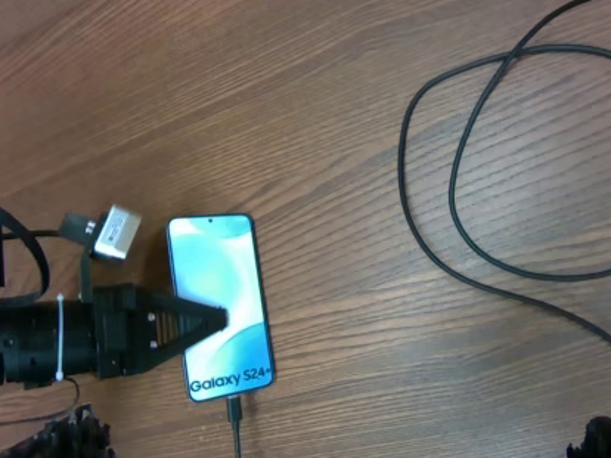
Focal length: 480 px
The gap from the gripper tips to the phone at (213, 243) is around 368 millimetres.
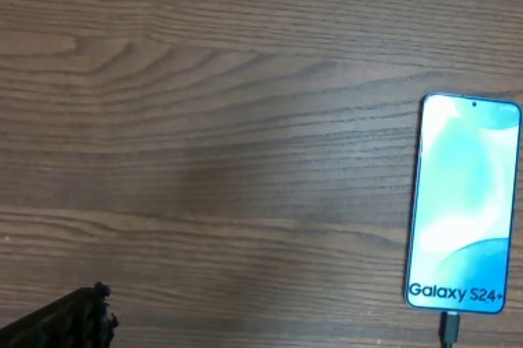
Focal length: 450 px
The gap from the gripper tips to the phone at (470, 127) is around 264 millimetres.
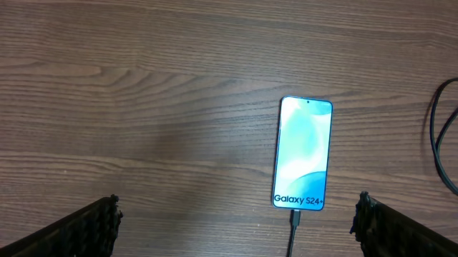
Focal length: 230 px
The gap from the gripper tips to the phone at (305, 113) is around 264 millimetres.
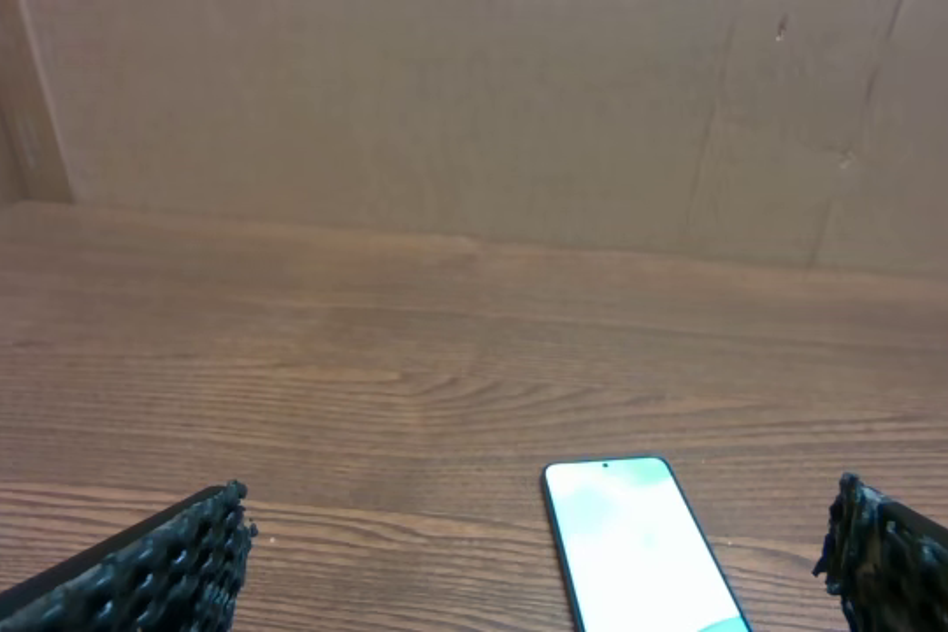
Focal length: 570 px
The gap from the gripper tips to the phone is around 203 millimetres.
